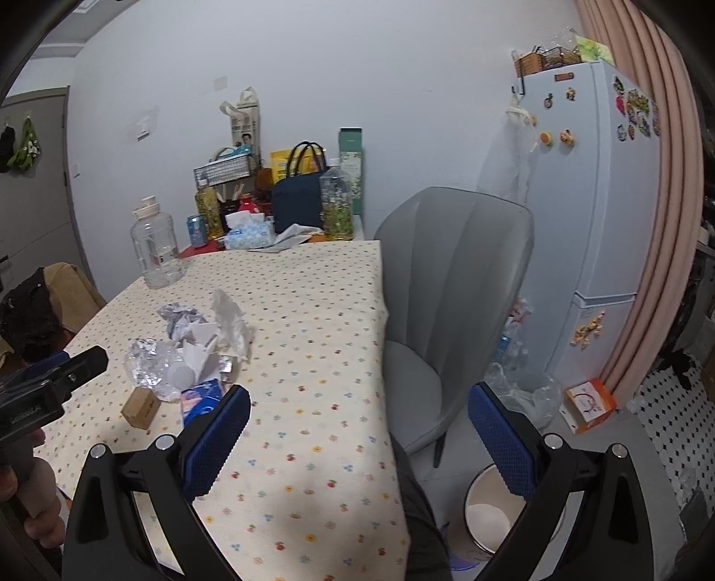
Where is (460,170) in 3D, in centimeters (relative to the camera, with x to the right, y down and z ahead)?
(44.1, -58.2, 101.8)

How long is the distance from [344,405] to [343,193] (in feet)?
1.911

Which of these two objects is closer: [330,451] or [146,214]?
[330,451]

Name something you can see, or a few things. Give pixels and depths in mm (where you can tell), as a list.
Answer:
- waste bin (487,519): 500 mm
- white fridge (594,214)
- grey chair (451,286): 640 mm

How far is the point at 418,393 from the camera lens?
2.112ft

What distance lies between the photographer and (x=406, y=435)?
545mm

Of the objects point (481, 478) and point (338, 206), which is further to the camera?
point (338, 206)

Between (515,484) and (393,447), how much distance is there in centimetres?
23.5

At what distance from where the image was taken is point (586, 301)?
2.329 feet

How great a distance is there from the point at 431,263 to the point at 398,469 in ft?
1.797

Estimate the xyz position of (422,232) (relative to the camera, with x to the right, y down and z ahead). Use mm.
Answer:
(174, -198, 706)

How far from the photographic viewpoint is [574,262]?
0.737m

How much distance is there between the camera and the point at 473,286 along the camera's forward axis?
56.0cm

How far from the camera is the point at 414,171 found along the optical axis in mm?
1029

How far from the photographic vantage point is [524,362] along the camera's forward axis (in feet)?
3.463

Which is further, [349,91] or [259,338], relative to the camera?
[349,91]

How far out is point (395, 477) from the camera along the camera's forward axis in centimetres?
23.3

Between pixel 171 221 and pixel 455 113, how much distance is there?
1.105 meters
